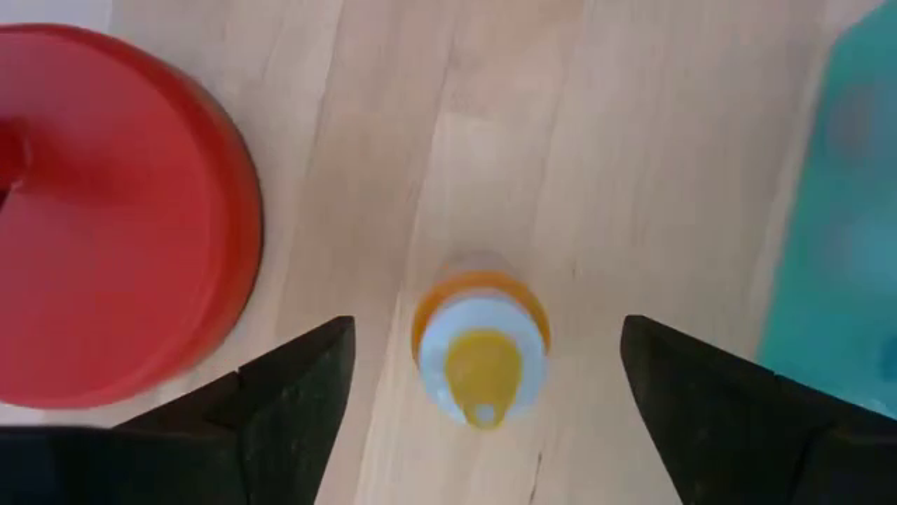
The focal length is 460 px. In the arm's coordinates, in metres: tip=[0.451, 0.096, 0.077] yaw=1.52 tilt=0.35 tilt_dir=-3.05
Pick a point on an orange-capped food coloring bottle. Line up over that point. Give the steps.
Orange-capped food coloring bottle: at (481, 349)
Going straight down, the gripper lands at: (494, 336)
Gap right in the image ≈ -0.003 m
Gap up in the image ≈ 0.003 m
Image right, in the arm's axes = (cos(yaw), sin(yaw)) = (cos(1.52), sin(1.52)) = (0.051, 0.999)
Image up, in the arm's axes = (-sin(yaw), cos(yaw)) = (-0.999, 0.051)
Move = gap right × image right + gap up × image up = -0.003 × (0.051, 0.999) + 0.003 × (-0.999, 0.051) = (-0.003, -0.003) m
New position = tip + move = (0.451, 0.096) + (-0.003, -0.003) = (0.448, 0.093) m
Length of the move = √((-0.003)² + (-0.003)²) = 0.004 m
Already lined up (within 0.02 m)? 0.004 < 0.02, so yes
